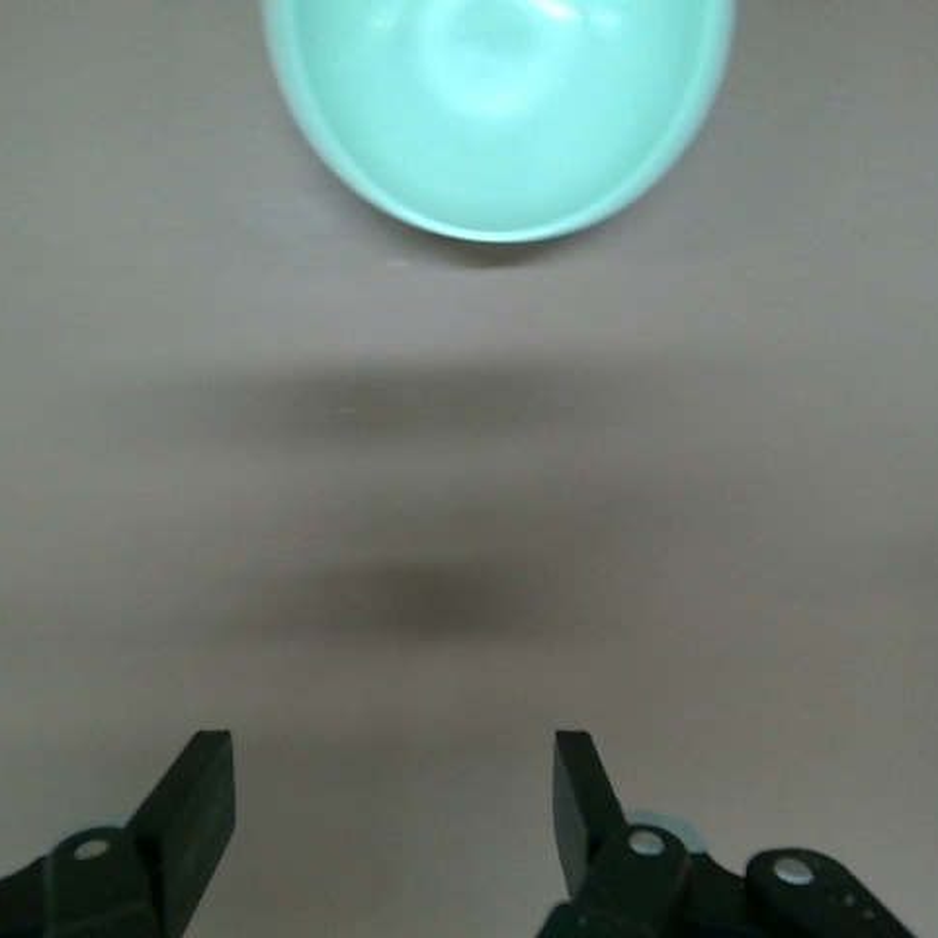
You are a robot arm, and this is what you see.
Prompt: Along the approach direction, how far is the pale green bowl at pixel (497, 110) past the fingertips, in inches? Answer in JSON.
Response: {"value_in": 4.9}

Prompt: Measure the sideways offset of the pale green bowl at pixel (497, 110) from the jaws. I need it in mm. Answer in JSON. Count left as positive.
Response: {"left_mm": -31}

